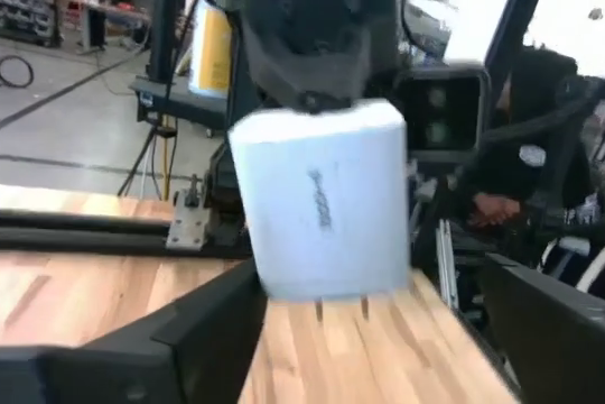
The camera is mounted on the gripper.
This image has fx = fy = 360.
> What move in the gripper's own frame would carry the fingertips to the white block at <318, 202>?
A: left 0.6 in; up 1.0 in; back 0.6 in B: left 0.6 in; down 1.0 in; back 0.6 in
A: left 0.6 in; up 1.0 in; back 0.6 in
